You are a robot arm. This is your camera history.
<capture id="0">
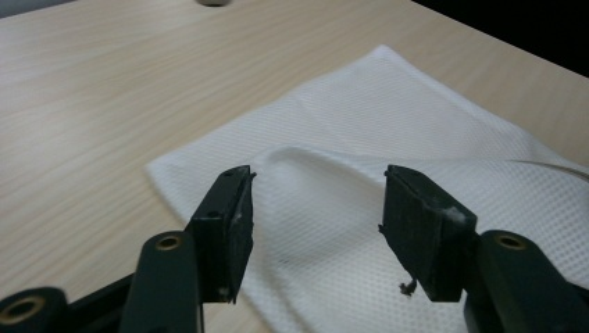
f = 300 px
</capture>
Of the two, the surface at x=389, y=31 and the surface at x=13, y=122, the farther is the surface at x=389, y=31.
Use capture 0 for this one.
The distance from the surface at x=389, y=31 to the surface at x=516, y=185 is twenty-eight centimetres.
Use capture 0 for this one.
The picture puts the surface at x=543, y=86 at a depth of thirty-eight centimetres.
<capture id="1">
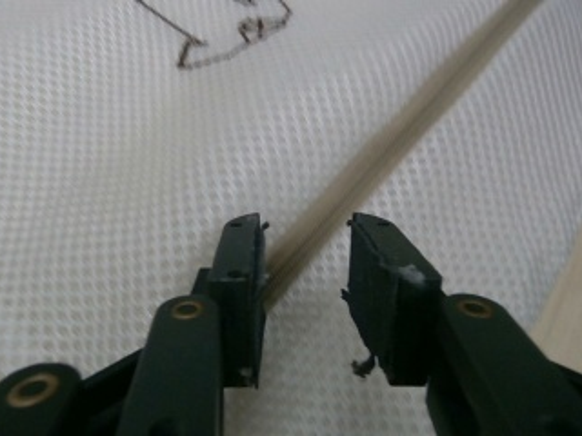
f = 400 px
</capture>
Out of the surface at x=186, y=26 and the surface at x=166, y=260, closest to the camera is the surface at x=166, y=260.
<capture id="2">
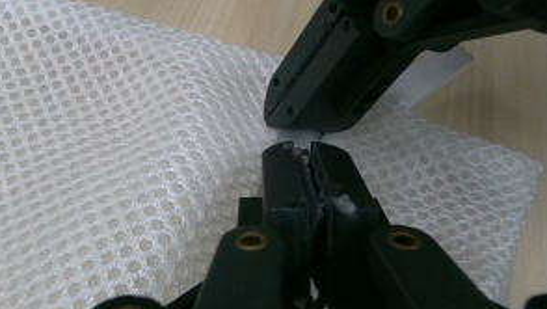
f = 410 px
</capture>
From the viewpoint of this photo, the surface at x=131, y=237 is ten centimetres away.
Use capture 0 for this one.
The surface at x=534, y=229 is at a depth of twenty-two centimetres.
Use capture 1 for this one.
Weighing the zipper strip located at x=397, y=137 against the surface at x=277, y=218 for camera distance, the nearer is the surface at x=277, y=218.
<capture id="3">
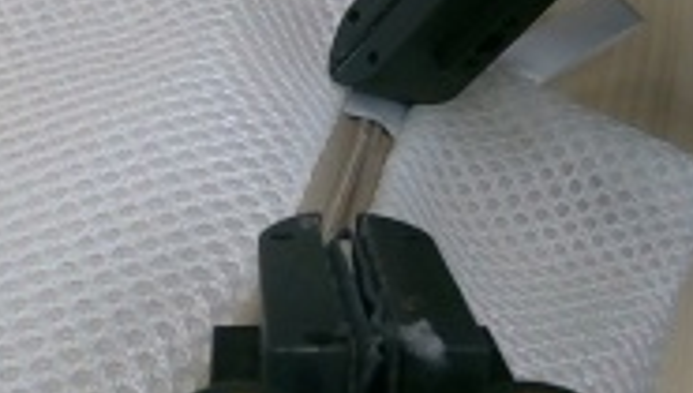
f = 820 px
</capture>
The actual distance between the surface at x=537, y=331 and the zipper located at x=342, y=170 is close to five centimetres.
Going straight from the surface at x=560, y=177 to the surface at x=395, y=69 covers four centimetres.
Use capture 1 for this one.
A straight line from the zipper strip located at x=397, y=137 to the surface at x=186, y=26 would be ten centimetres long.
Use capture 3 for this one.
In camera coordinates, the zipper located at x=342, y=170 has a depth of sixteen centimetres.
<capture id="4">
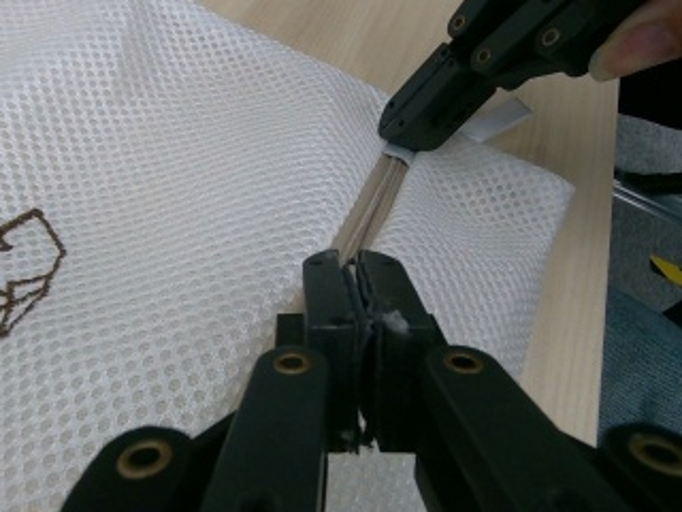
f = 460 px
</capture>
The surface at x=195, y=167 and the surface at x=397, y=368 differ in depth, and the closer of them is the surface at x=397, y=368.
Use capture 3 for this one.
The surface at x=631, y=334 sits fifteen centimetres from the camera.
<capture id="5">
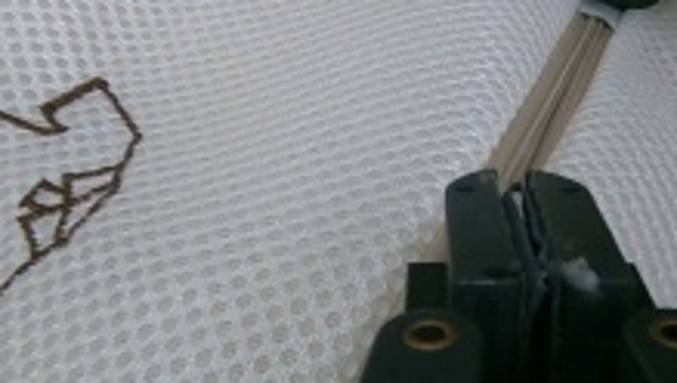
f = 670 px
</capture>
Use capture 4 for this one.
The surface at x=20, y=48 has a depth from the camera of seventeen centimetres.
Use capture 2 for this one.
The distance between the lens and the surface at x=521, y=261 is twelve centimetres.
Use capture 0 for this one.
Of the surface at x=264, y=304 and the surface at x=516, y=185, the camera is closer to the surface at x=264, y=304.
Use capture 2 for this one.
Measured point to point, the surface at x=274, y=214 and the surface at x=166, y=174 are five centimetres apart.
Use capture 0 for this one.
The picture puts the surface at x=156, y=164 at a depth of twenty-two centimetres.
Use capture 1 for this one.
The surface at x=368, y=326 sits eight centimetres from the camera.
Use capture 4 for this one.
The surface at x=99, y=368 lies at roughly twelve centimetres from the camera.
